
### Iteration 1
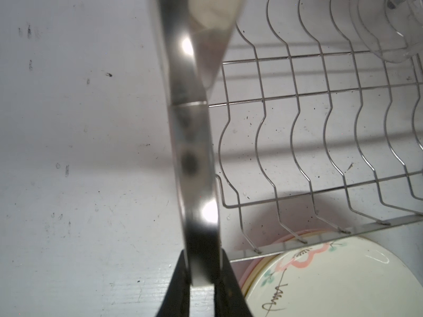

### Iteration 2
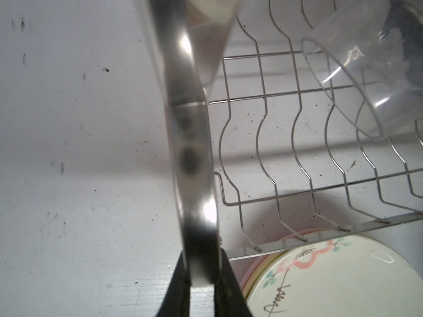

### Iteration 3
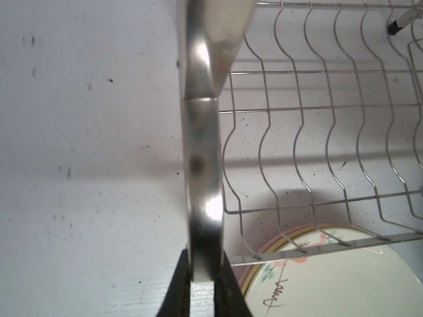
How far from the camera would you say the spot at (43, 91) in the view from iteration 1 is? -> approximately 186 millimetres
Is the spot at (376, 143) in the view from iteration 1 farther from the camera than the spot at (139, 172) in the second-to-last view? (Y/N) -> Y

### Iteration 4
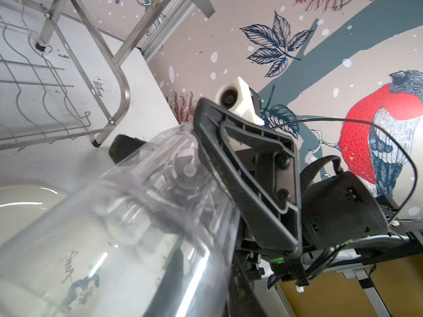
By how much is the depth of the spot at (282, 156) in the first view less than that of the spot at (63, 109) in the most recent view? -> 134 millimetres
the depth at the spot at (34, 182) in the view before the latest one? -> approximately 182 millimetres
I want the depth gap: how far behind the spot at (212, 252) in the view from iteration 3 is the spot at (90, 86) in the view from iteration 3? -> approximately 137 millimetres
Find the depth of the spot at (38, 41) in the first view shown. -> approximately 189 millimetres
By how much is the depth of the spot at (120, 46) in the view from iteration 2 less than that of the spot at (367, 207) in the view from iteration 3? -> 40 millimetres
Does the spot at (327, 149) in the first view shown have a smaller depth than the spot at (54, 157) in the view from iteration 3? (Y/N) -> N
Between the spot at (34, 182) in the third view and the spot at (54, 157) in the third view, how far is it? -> approximately 30 millimetres
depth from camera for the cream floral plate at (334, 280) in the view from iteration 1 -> approximately 188 millimetres
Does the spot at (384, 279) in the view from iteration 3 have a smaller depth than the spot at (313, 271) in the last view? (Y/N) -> Y
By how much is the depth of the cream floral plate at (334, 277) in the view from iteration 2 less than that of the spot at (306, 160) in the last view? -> 438 millimetres
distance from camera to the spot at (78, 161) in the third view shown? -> approximately 191 millimetres
